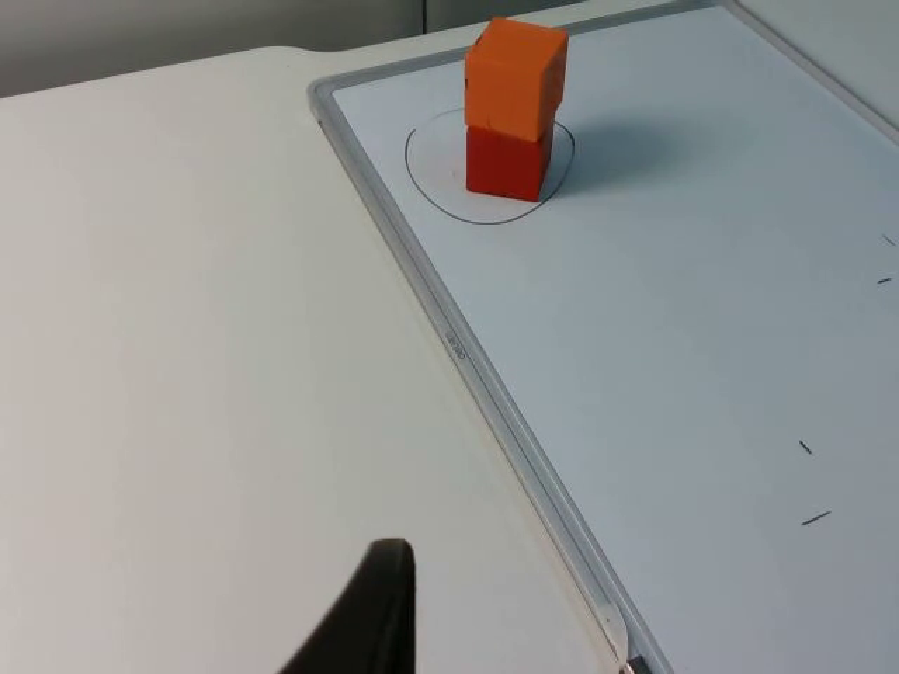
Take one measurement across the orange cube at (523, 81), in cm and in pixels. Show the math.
Real size ≈ 6.4 cm
Edges: (466, 70), (562, 89)
Size in the image = √((562 − 466)² + (89 − 70)²) = 98 px
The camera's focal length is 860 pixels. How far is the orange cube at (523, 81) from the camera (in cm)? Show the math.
Distance from the camera = focal length × real size ÷ size in the image = 860 × 6.4 ÷ 98 = 56.2 cm
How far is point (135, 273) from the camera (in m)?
0.551
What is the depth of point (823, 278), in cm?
54.1
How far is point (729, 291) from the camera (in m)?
0.534
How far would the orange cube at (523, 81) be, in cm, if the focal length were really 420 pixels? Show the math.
Distance from the camera = focal length × real size ÷ size in the image = 420 × 6.4 ÷ 98 = 27.4 cm
